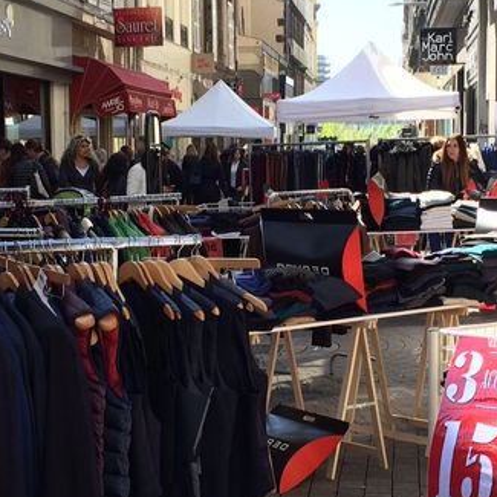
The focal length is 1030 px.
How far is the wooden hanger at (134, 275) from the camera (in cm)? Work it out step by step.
Opposite edges: (118, 280), (150, 280)
Real size ≈ 11.7 cm
Apparent size = 150 - 118 = 32 px
Distance from the camera = focal length · real size / apparent size = 1030 · 11.7 / 32 = 376.6 cm
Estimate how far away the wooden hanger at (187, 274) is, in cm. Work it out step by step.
Opposite edges: (177, 258), (201, 287)
Real size ≈ 14.1 cm
Apparent size = √((201 - 177)² + (287 - 258)²) = 38 px
Distance from the camera = focal length · real size / apparent size = 1030 · 14.1 / 38 = 382.2 cm
